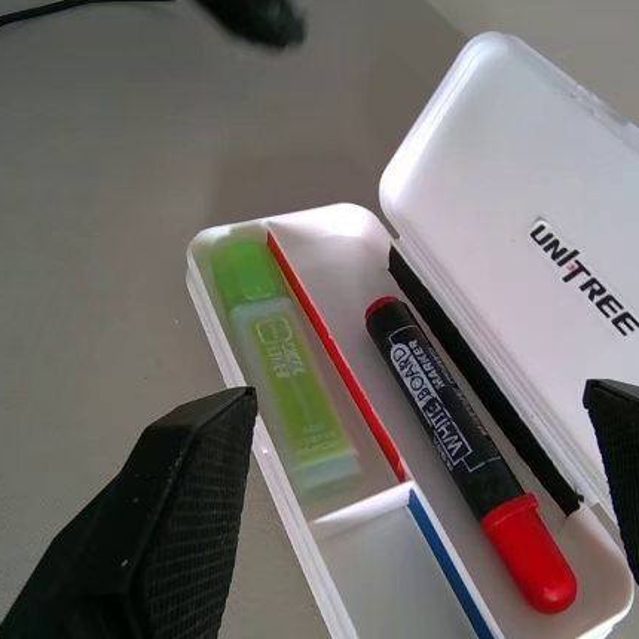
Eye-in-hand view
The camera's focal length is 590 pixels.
If the red marker at (x=505, y=510) and the stubby lime-green marker at (x=317, y=453) swapped places, which one would move leftward in the picture, the red marker at (x=505, y=510) or the stubby lime-green marker at (x=317, y=453)? Format: JSON

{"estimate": "the red marker"}

Is it wrong to say that the bright red cap at (x=525, y=546) sits right of the stubby lime-green marker at (x=317, y=453) from the camera's point of view? Format: JSON

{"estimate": "no"}

Pulling the bright red cap at (x=525, y=546) toward the side edge of the photo it's closest to: right or left? Format: JSON

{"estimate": "right"}

